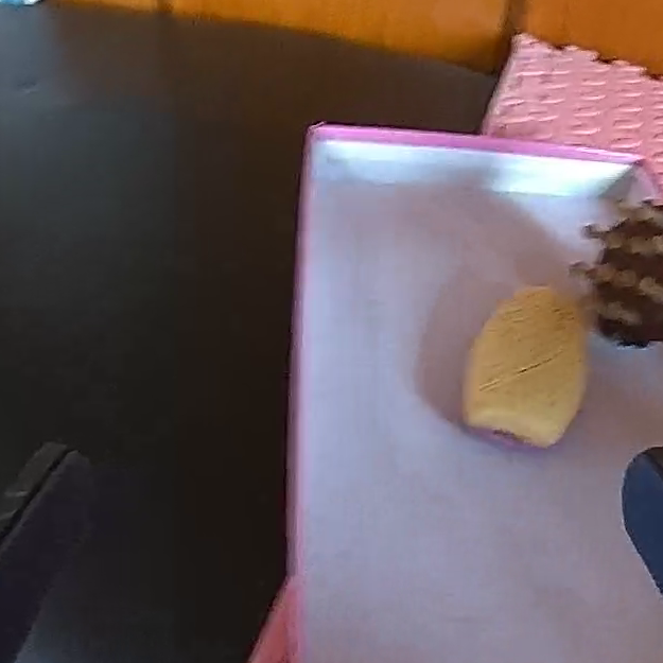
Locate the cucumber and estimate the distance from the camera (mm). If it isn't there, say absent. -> absent
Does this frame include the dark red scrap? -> No
Any box in view? -> Yes
